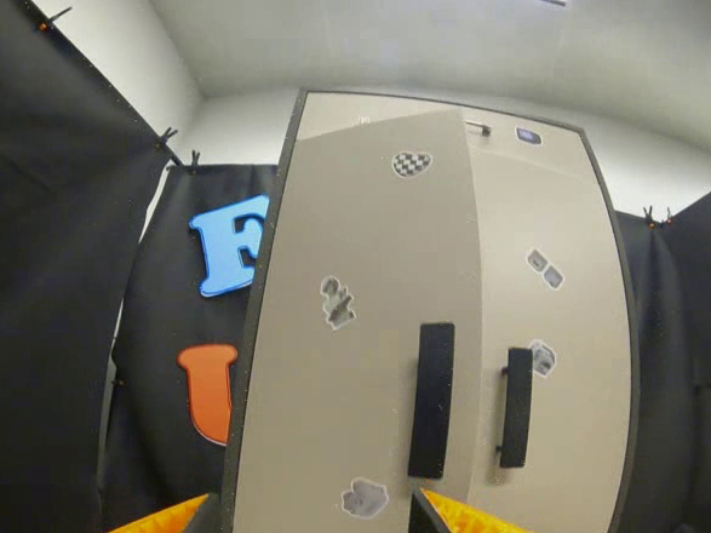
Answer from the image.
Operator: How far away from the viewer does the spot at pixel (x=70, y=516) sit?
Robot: roughly 21.4 in
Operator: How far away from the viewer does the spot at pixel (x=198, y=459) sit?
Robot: roughly 29.9 in
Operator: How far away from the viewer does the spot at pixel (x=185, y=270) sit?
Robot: roughly 39.9 in
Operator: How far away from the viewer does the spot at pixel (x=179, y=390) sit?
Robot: roughly 32.9 in
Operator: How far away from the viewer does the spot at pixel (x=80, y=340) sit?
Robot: roughly 29.0 in
